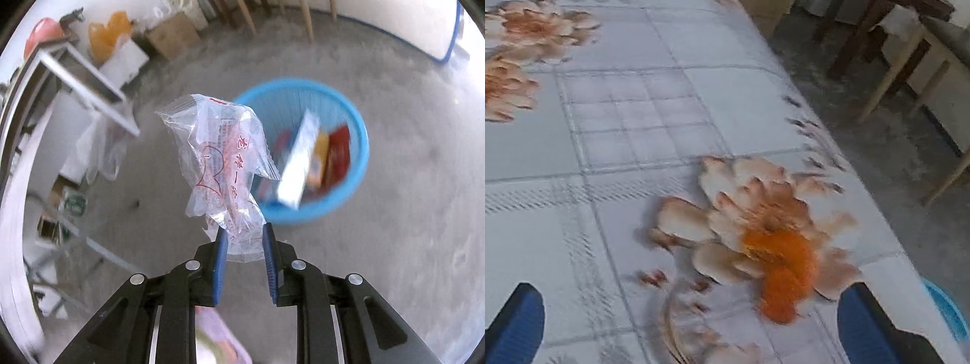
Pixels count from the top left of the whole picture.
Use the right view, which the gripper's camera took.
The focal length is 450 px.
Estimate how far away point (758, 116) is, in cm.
34.3
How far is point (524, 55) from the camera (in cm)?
31.2
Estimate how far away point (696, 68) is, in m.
0.364
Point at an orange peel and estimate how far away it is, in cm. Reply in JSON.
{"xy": [784, 264], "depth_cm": 23.8}
